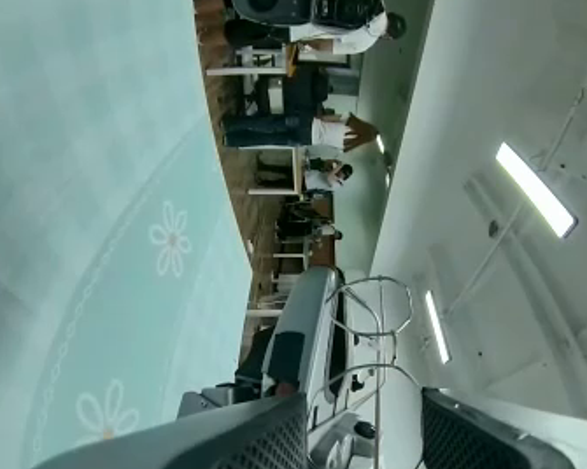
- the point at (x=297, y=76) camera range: 2678 mm
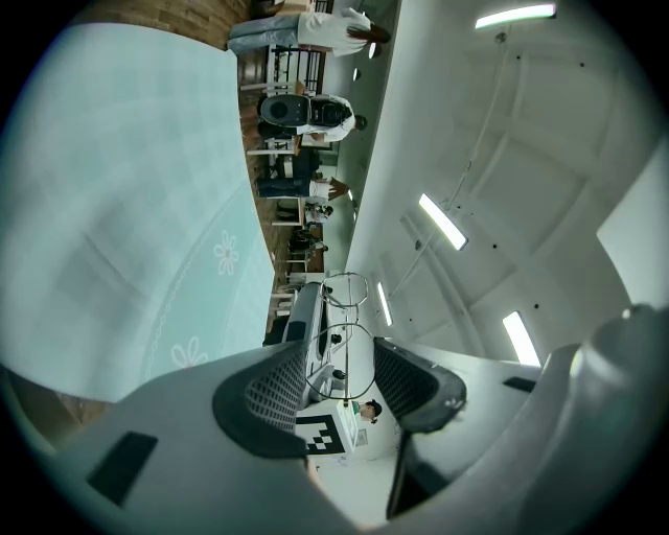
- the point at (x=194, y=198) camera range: 287 mm
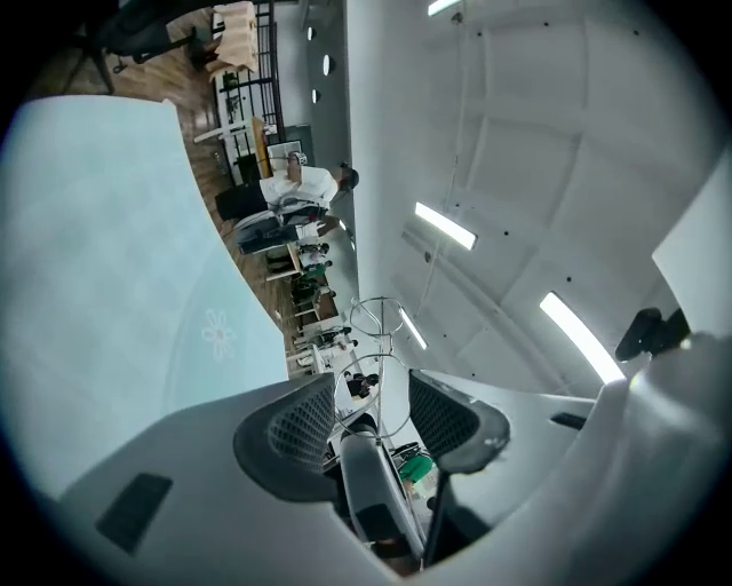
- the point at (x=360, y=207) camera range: 3321 mm
